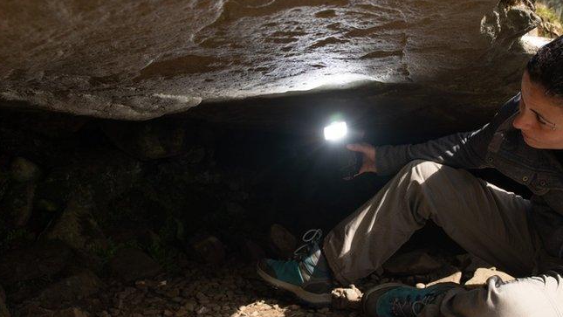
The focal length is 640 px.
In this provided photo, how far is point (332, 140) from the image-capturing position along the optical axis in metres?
3.50

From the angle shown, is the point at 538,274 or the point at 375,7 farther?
the point at 538,274

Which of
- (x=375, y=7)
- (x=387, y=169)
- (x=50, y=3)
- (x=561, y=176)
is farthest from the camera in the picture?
(x=387, y=169)

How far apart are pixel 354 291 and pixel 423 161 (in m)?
0.76

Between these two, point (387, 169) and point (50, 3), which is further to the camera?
point (387, 169)

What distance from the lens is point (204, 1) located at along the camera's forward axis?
6.32ft

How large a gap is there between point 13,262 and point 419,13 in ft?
7.75

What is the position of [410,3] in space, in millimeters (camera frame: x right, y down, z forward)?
(451, -543, 2199)

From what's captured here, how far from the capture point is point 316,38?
248 centimetres

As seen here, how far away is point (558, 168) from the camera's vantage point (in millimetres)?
2675

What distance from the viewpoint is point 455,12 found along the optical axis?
2.34 metres

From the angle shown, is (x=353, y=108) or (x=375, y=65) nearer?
(x=375, y=65)

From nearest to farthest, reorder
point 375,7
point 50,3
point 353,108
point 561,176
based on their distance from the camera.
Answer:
point 50,3, point 375,7, point 561,176, point 353,108

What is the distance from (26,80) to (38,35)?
548mm

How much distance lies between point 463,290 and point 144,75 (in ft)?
5.38

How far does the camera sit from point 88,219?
3.71m

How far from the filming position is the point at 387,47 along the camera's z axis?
2.73m

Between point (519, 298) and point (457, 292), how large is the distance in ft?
0.99

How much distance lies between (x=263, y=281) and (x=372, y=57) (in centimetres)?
144

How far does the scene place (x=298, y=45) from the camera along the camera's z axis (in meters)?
2.54

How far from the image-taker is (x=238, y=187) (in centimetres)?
446

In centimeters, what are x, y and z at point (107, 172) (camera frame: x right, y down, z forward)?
(-103, 8, 391)

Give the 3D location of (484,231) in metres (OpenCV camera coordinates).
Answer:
(1.00, 0.36, 3.09)
